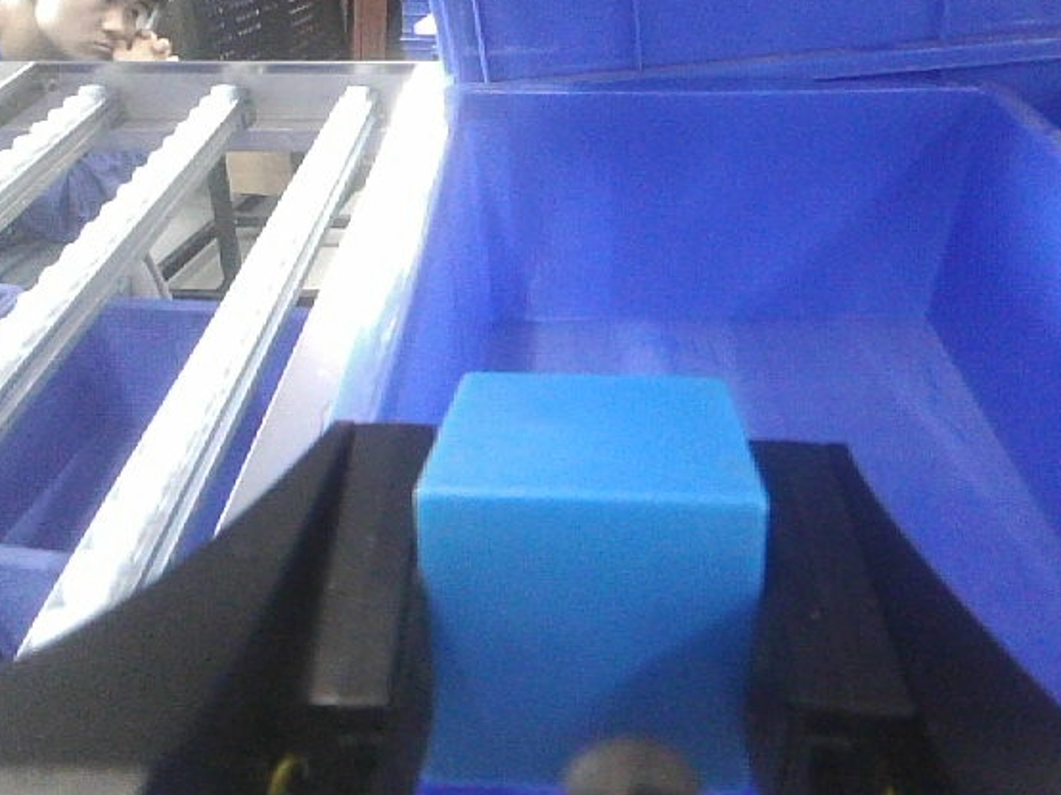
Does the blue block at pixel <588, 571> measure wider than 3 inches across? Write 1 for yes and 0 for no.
0

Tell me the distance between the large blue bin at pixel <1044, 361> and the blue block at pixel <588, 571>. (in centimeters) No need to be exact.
48

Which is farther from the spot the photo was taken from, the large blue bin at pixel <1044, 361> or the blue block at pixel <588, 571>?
large blue bin

